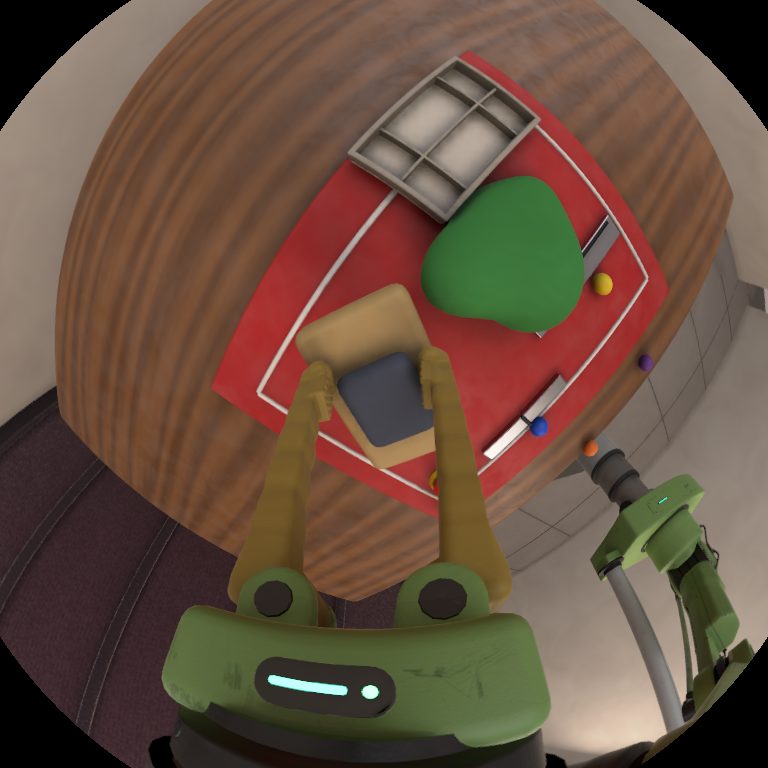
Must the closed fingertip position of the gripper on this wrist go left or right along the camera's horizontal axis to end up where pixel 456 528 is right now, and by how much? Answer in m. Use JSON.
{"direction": "right", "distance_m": 0.022}

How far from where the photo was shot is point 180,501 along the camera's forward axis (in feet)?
1.376

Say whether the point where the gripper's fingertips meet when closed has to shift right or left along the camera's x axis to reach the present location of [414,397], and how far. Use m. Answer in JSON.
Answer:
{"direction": "right", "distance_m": 0.024}

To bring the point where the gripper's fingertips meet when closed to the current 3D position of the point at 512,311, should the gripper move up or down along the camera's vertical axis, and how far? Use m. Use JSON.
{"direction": "up", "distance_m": 0.049}

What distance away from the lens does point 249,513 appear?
416 millimetres

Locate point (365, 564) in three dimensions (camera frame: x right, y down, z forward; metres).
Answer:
(-0.038, 0.366, 0.480)

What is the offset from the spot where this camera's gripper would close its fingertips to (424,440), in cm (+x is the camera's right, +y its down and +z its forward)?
(3.6, 4.9, 3.2)

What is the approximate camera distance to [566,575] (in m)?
1.580

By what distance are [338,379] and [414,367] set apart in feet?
0.165

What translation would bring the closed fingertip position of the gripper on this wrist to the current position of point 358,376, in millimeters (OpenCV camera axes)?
(-10, 2, -9)

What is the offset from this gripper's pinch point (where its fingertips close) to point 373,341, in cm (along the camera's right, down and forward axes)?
(-0.1, -1.9, -0.5)

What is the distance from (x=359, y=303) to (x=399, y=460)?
0.124 m

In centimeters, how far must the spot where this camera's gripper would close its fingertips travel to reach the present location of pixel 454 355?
14.1

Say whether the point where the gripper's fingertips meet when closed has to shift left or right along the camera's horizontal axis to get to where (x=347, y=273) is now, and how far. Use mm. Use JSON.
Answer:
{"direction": "left", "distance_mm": 30}

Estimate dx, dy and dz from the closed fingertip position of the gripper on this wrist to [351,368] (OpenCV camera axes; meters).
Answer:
(-0.016, -0.003, 0.003)

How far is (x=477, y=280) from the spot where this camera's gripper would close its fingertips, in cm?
10.0

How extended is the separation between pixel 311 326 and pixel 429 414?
94 millimetres

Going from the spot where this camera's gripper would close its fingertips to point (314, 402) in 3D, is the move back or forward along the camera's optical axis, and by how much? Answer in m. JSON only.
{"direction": "back", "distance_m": 0.036}

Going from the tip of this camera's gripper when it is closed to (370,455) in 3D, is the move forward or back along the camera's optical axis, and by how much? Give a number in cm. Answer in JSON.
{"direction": "forward", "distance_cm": 3.8}

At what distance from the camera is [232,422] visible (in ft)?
1.090
